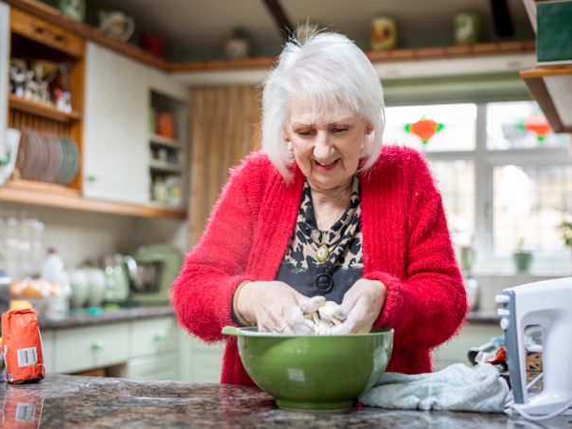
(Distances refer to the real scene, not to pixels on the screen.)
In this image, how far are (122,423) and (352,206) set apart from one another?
71cm

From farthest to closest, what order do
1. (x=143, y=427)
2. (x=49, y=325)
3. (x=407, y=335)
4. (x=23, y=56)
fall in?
1. (x=23, y=56)
2. (x=49, y=325)
3. (x=407, y=335)
4. (x=143, y=427)

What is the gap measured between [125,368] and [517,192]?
257cm

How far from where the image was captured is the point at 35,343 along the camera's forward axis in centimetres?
151

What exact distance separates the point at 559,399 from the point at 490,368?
0.13 m

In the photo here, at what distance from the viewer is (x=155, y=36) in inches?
186

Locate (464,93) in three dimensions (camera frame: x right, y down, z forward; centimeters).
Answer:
(110, -74, 467)

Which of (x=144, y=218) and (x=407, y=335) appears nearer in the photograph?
(x=407, y=335)

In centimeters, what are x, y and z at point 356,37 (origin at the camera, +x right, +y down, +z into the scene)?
(44, -110, 474)

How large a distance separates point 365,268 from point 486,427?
1.63 ft

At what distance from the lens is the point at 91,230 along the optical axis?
4525mm

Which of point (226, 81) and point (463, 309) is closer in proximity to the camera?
point (463, 309)

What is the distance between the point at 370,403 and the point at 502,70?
3539 mm

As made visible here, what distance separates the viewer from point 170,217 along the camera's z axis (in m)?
4.76

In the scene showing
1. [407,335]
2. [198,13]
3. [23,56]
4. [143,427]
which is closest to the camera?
[143,427]

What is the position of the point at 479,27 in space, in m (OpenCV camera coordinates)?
(1.10, -1.06, 4.30)

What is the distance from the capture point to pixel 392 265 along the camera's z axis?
4.95ft

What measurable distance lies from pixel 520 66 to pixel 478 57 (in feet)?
1.02

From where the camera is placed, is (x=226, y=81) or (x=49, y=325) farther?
(x=226, y=81)

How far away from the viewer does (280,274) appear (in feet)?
5.19

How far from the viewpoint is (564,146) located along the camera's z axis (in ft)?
14.9

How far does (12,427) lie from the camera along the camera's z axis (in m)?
1.10

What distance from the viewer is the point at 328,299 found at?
1.53 metres
